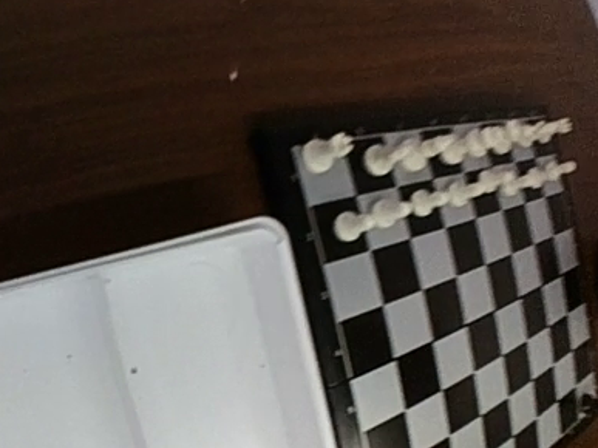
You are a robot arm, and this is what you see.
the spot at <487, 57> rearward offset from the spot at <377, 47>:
6.3 centimetres.
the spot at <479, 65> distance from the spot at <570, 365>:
25.4 centimetres.
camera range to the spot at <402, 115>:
32.3 centimetres.
